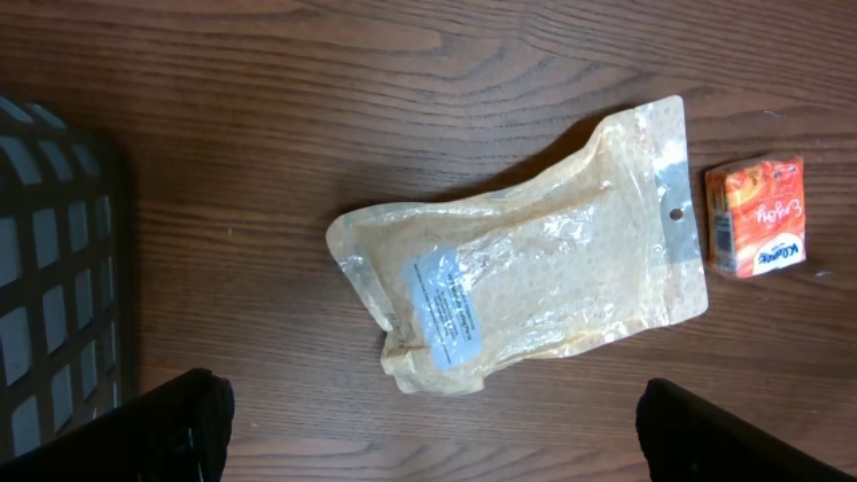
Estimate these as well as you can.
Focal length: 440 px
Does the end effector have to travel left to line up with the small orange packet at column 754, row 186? No
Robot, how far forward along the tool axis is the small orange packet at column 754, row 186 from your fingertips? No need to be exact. That'd be 20 centimetres.
